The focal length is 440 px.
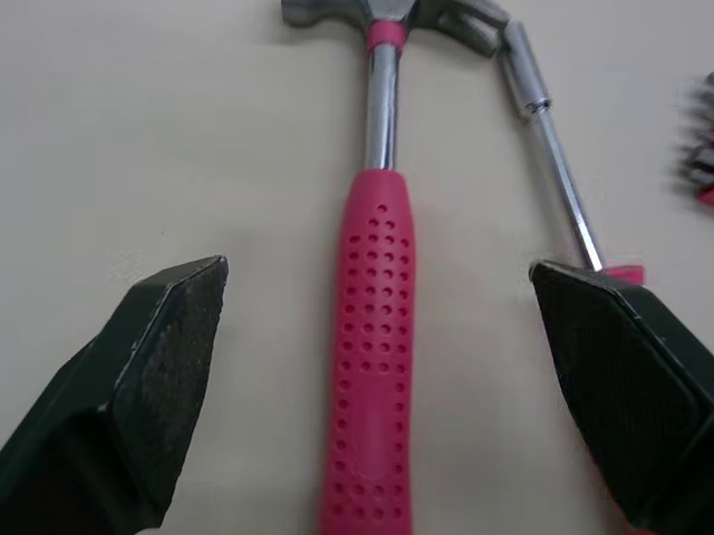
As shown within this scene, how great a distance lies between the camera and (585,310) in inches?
3.02

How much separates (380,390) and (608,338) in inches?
2.01

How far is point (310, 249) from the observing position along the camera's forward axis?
128 mm

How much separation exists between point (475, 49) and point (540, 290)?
0.319ft

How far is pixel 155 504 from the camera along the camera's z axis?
0.209ft

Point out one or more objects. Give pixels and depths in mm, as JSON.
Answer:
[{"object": "handle", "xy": [369, 369], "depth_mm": 104}]

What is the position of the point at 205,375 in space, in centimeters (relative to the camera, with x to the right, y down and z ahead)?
(-2.9, 2.1, 8.4)

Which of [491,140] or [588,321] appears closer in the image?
[588,321]

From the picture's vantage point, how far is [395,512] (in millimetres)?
93

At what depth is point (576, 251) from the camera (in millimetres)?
127

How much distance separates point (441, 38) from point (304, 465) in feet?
0.475

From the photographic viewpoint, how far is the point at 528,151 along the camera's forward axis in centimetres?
13.9

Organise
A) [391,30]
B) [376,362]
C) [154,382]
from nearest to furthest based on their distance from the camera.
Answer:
[154,382], [376,362], [391,30]

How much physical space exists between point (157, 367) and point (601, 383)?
7.1 cm

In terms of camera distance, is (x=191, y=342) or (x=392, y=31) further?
(x=392, y=31)

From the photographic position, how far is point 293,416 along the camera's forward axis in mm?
112

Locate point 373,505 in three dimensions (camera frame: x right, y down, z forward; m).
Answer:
(0.003, 0.051, 0.092)

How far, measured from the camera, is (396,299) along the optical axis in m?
0.110
